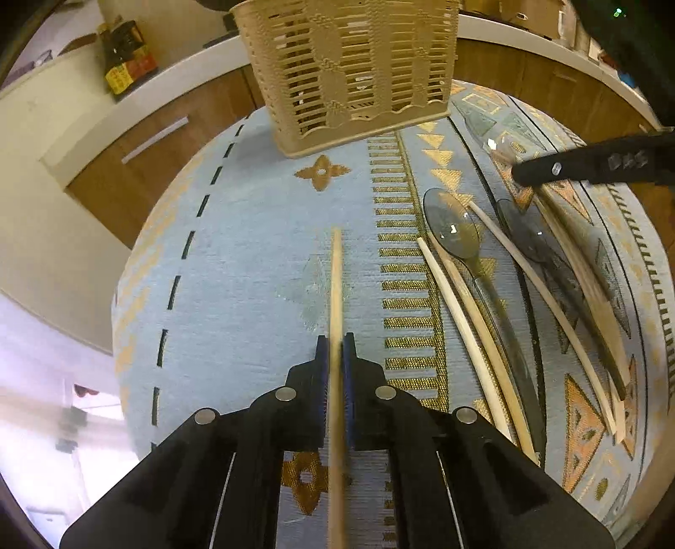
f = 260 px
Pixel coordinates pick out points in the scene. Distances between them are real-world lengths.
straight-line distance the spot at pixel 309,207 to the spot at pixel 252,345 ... 4 inches
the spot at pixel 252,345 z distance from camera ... 5 inches
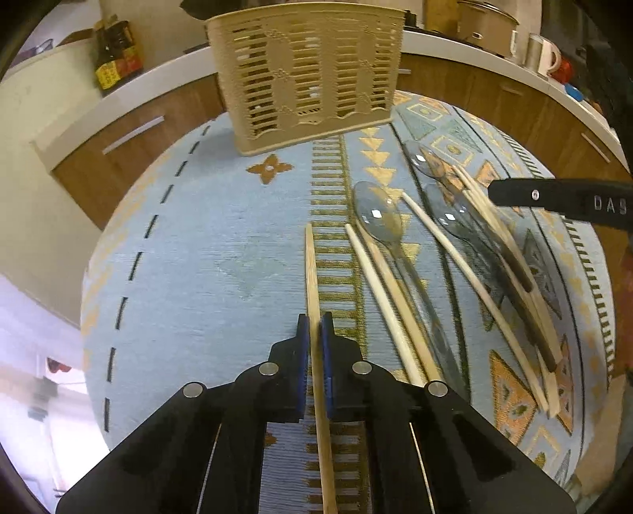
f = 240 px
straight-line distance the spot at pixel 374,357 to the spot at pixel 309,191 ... 5 inches
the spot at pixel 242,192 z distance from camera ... 8 inches
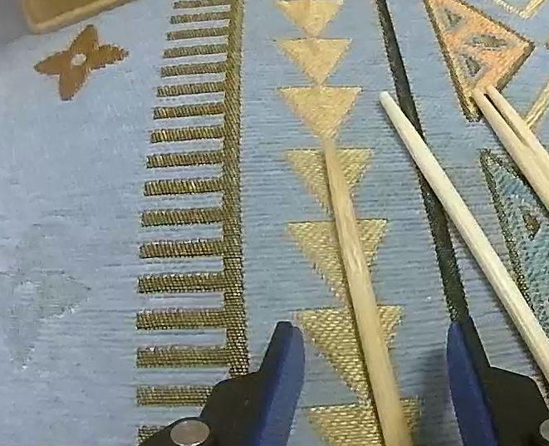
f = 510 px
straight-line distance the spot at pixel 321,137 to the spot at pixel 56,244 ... 4 inches
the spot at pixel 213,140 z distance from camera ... 7 inches
